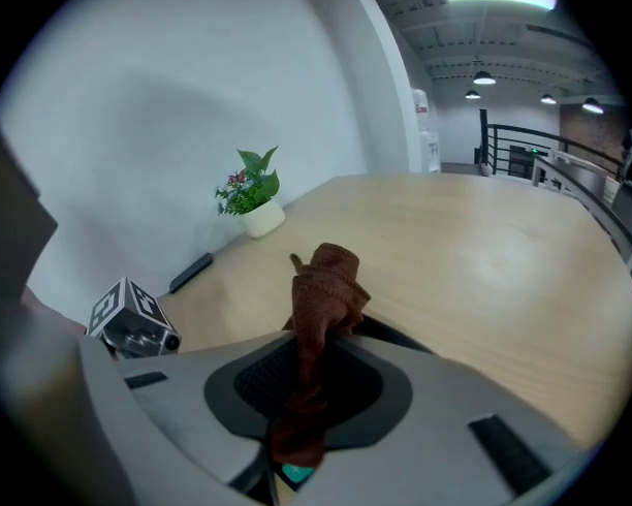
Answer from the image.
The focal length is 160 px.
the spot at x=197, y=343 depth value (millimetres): 192
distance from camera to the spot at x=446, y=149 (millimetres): 2897
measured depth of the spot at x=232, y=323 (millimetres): 209
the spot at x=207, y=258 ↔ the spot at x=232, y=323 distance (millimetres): 278
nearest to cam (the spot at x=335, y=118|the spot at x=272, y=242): spot at x=272, y=242
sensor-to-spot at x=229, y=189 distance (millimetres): 345
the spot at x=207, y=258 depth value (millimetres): 395
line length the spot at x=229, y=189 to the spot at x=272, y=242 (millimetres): 173
